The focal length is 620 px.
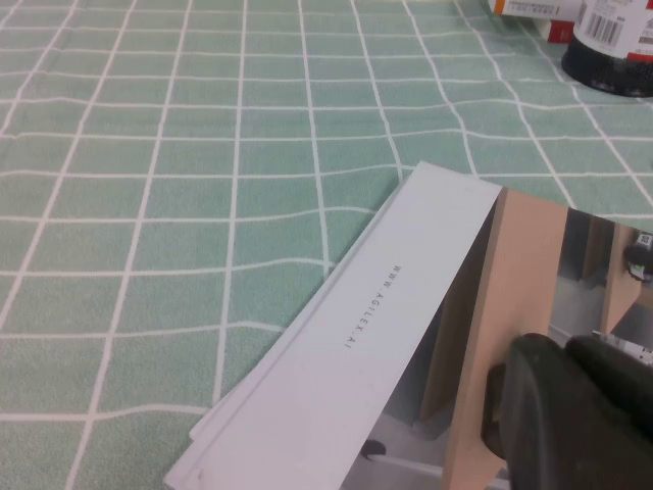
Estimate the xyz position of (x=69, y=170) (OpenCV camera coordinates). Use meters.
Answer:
(-0.146, -0.048, 0.364)

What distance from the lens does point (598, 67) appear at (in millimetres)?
461

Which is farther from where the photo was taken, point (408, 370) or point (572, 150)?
point (572, 150)

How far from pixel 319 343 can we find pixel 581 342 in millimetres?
161

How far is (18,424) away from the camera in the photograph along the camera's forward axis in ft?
0.784

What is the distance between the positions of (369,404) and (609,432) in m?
0.167

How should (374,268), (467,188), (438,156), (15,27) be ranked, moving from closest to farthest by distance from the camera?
(374,268), (467,188), (438,156), (15,27)

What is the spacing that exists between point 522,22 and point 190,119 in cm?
32.7

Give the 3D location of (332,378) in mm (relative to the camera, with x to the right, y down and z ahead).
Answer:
(5, 51, 251)

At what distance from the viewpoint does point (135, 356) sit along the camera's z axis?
0.265m

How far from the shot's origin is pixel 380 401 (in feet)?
0.796

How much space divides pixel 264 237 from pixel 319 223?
32 millimetres

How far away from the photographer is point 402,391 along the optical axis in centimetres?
25.0

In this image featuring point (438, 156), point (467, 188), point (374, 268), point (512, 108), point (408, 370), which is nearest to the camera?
point (408, 370)

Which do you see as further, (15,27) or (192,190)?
(15,27)

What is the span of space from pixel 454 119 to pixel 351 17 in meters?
0.188

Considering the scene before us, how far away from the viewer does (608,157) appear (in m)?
0.396

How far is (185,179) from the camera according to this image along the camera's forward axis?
1.190 ft

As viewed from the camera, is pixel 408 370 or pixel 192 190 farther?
pixel 192 190

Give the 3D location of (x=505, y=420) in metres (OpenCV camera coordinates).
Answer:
(0.032, 0.029, 0.107)

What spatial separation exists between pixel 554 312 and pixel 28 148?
12.34 inches

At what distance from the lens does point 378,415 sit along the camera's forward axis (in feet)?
0.784

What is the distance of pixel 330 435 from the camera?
0.763ft
